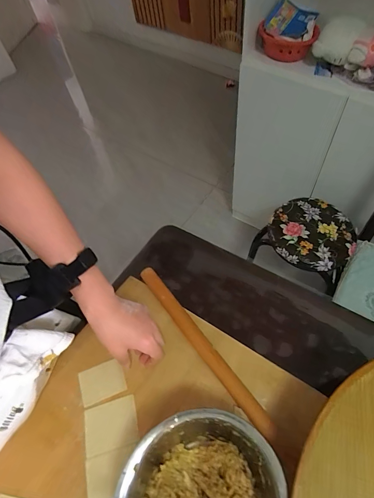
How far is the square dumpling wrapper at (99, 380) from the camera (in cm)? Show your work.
Endpoints: (80, 392), (124, 373)
True span ≈ 7.6 cm
Span in pixels = sqrt((124 - 80)^2 + (392 - 373)^2) = 48 px
Focal length ≈ 300 px
Distance = focal length * true span / span in pixels = 300 * 7.6 / 48 = 47.5 cm
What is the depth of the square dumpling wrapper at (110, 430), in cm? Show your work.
Endpoints: (84, 434), (136, 417)
True span ≈ 8.2 cm
Span in pixels = sqrt((136 - 84)^2 + (434 - 417)^2) = 55 px
Distance = focal length * true span / span in pixels = 300 * 8.2 / 55 = 44.7 cm
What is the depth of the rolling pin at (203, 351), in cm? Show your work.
Endpoints: (142, 271), (274, 437)
True span ≈ 36.0 cm
Span in pixels = sqrt((274 - 142)^2 + (437 - 271)^2) = 212 px
Distance = focal length * true span / span in pixels = 300 * 36.0 / 212 = 50.9 cm
